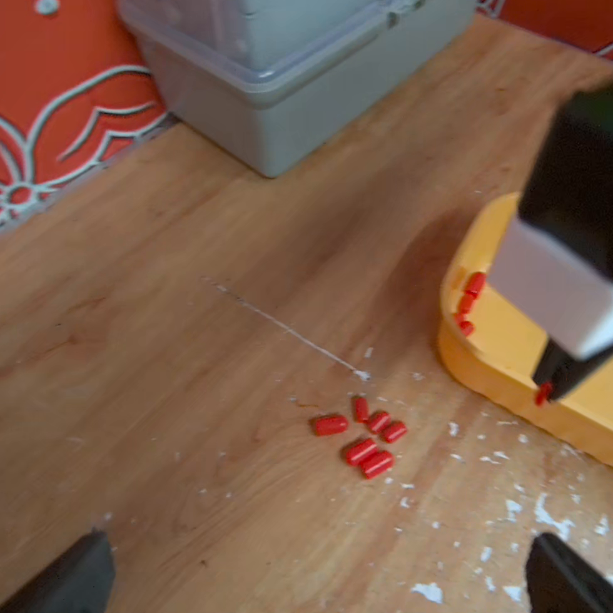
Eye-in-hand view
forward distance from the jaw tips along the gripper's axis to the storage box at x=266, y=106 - 34.0 centimetres
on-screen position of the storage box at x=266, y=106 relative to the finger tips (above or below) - above
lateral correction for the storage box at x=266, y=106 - left
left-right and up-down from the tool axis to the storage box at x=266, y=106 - left: 3.9 centimetres, up: 7.4 centimetres
